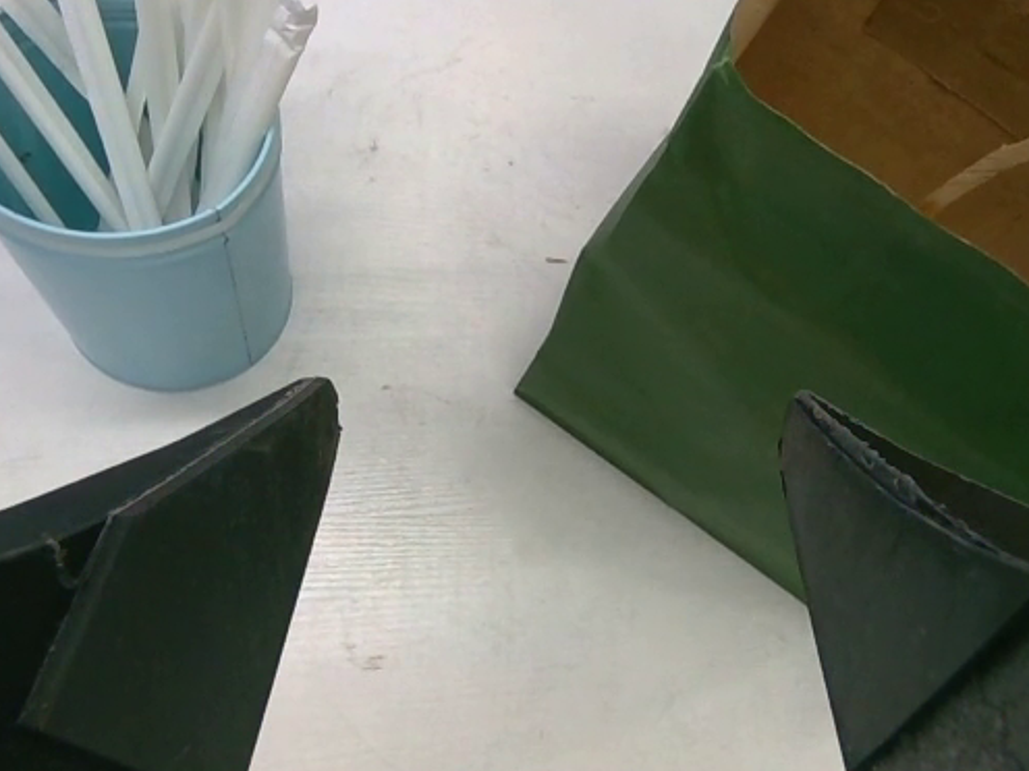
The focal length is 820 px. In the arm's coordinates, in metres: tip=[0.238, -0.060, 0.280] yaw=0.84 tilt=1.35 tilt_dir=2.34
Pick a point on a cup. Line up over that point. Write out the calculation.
Cup: pixel (179, 305)
Going straight down, the gripper lands at: (411, 584)
Offset right in the image ~ -0.106 m
Offset up in the image ~ 0.086 m
Image right, in the arm's axes = (cos(yaw), sin(yaw)) = (cos(0.84), sin(0.84)) = (0.667, 0.745)
Image up, in the arm's axes = (-sin(yaw), cos(yaw)) = (-0.745, 0.667)
Move = offset right * image right + offset up * image up = -0.106 * (0.667, 0.745) + 0.086 * (-0.745, 0.667) = (-0.135, -0.022) m
Goal = tip + move = (0.238, -0.060) + (-0.135, -0.022) = (0.103, -0.082) m
Length of the move = sqrt((-0.135)**2 + (-0.022)**2) = 0.137 m
Lined up already (within 0.02 m)? 0.137 >= 0.02, so no
